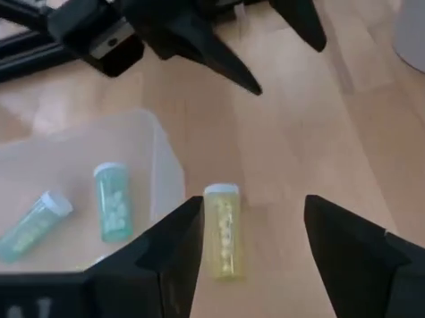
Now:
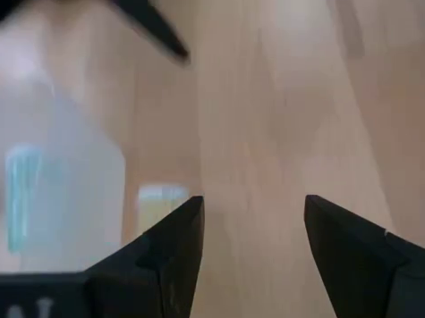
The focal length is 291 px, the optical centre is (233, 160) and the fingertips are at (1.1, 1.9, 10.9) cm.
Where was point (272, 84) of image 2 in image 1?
[291, 112]
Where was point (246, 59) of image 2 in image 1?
[270, 97]
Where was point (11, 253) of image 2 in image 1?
[104, 242]
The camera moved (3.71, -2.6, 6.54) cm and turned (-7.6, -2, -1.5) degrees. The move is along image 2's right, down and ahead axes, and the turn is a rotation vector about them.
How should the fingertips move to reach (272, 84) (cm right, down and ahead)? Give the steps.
Same point in image 1: (291, 112)
Lens distortion: small
With the camera's turn undone = (291, 112) rotated by (7.6, 2, 1.5) degrees = (305, 72)
Disparity in x = 305 − 272 = 33 px
Pixels from centre = 305 − 233 = 72 px
Depth = (focal length × move right − pixels from centre × move ahead) ÷ disparity = (291 × 3.71 − 72 × 6.54) ÷ 33 = (1079.61 − 470.88) ÷ 33 = 608.73 ÷ 33 = 18.4 cm
Right of the camera = (x − centre x) × depth ÷ focal length = (272 − 233) × 18.4 ÷ 291 = 2.5 cm
Down from the camera = (y − centre y) × depth ÷ focal length = (84 − 160) × 18.4 ÷ 291 = -4.8 cm
From the fingertips = (right, down, depth) − fingertips = (2.5, -4.8, 18.4) − (1.1, 1.9, 10.9) = (1.4, -6.7, 7.5) cm
Between the fingers? no
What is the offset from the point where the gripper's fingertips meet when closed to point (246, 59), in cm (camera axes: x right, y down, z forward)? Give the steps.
Same point in image 1: (270, 97)
Lens distortion: small
With the camera's turn undone = (270, 97) rotated by (7.6, 2, 1.5) degrees = (284, 56)
Disparity in x = 284 − 246 = 38 px
Pixels from centre = 284 − 233 = 51 px
Depth = (focal length × move right − pixels from centre × move ahead) ÷ disparity = (291 × 3.71 − 51 × 6.54) ÷ 38 = (1079.61 − 333.54) ÷ 38 = 746.07 ÷ 38 = 19.6 cm
Right of the camera = (x − centre x) × depth ÷ focal length = (246 − 233) × 19.6 ÷ 291 = 0.9 cm
Down from the camera = (y − centre y) × depth ÷ focal length = (59 − 160) × 19.6 ÷ 291 = -6.8 cm
From the fingertips = (right, down, depth) − fingertips = (0.9, -6.8, 19.6) − (1.1, 1.9, 10.9) = (-0.2, -8.7, 8.7) cm
Between the fingers? no
